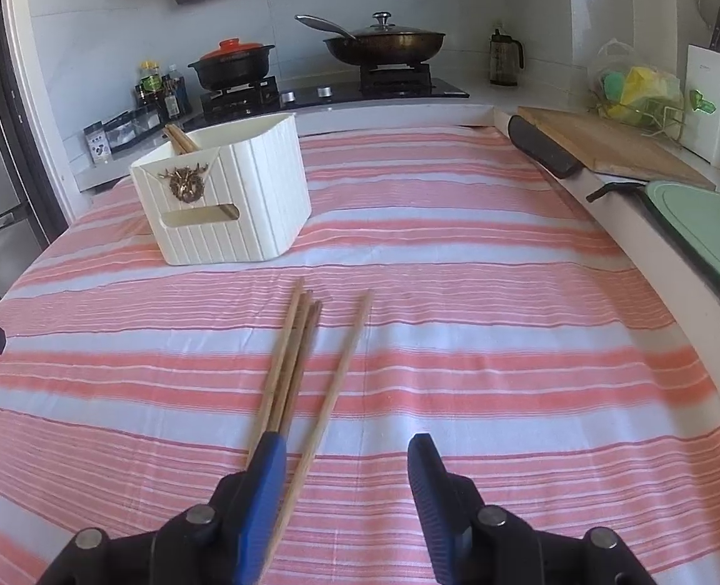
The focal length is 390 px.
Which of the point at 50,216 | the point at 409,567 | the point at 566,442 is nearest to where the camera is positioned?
the point at 409,567

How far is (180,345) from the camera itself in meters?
0.286

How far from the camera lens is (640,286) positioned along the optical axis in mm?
292

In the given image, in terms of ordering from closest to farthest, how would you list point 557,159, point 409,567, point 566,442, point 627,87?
point 409,567 < point 566,442 < point 557,159 < point 627,87

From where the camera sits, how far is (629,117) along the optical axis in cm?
59.8

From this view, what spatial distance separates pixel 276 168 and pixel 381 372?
0.217 metres

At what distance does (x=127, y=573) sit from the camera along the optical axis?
5.4 centimetres

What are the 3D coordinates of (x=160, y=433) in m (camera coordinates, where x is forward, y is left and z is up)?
(0.218, 0.133, -0.091)

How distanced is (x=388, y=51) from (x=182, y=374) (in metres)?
0.870

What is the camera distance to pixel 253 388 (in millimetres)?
245

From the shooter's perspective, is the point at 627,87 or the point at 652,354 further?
the point at 627,87

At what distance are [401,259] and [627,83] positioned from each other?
677 millimetres

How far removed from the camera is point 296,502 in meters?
0.178

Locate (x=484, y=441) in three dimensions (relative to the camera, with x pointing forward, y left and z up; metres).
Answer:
(0.198, -0.072, -0.083)

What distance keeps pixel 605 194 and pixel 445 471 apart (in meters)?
0.379

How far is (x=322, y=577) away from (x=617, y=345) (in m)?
0.251

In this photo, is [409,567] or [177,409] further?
[177,409]

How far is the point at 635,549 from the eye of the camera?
0.125 m

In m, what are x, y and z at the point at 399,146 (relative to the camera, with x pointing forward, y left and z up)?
(0.640, -0.069, 0.258)

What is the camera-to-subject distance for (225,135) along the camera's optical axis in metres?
0.415

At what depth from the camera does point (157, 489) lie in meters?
0.184

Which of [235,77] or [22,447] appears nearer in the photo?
[22,447]
